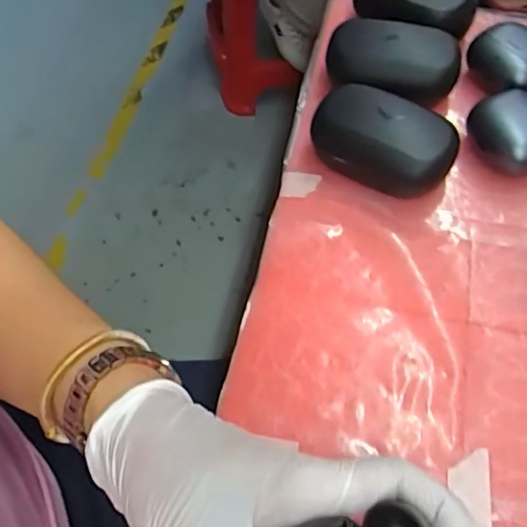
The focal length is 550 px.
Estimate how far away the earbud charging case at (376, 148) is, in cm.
33.3
